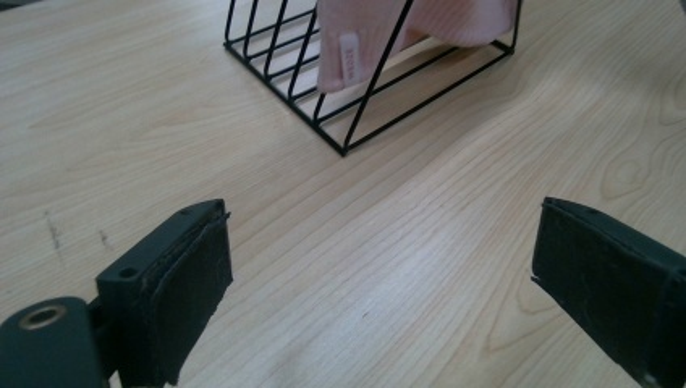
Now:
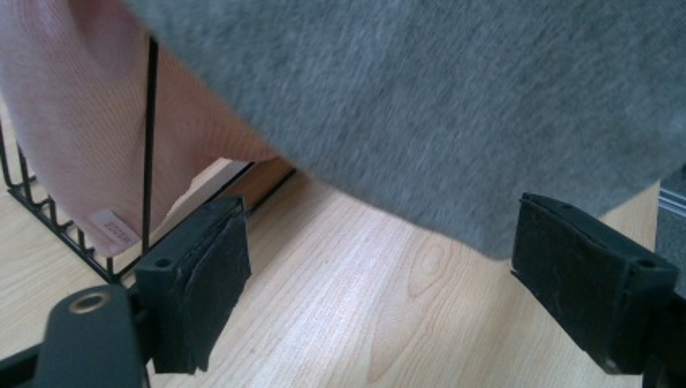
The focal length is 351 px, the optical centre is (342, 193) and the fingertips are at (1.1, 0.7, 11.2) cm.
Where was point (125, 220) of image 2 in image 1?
[361, 53]
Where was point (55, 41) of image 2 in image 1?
out of view
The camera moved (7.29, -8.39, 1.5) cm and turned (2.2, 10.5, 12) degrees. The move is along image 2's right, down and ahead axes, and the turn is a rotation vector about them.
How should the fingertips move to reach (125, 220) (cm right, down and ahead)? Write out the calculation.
In image 1: (361, 53)
Lens distortion: small
Corrected for the turn = (361, 53) rotated by (-2.2, -10.5, -12) degrees = (269, 72)
Disparity in y = 72 - 220 = -148 px
Pixels from centre = 72 - 193 = -121 px
Depth = (focal length * move down - pixels from centre * move ahead) / disparity = (351 * (-8.39) - (-121) * 1.5) / (-148) = (-2944.89 - (-181.5)) / (-148) = -2763.39 / (-148) = 18.7 cm
Right of the camera = (x - centre x) * depth / focal length = (125 - 342) * 18.7 / 351 = -11.6 cm
Down from the camera = (y - centre y) * depth / focal length = (220 - 193) * 18.7 / 351 = 1.4 cm
From the fingertips = (right, down, depth) - fingertips = (-11.6, 1.4, 18.7) - (1.1, 0.7, 11.2) = (-12.7, 0.7, 7.5) cm
Would closing now pinch that exact spot? no
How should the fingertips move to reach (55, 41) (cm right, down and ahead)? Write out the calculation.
In image 1: out of view, so can't triangulate
Depth ≈ 11.8 cm
Right of the camera = (x - centre x) * depth / focal length = (55 - 342) * 11.8 / 351 = -9.6 cm
Down from the camera = (y - centre y) * depth / focal length = (41 - 193) * 11.8 / 351 = -5.1 cm
From the fingertips = (right, down, depth) - fingertips = (-9.6, -5.1, 11.8) - (1.1, 0.7, 11.2) = (-10.7, -5.8, 0.6) cm
Would closing now pinch that exact spot? no
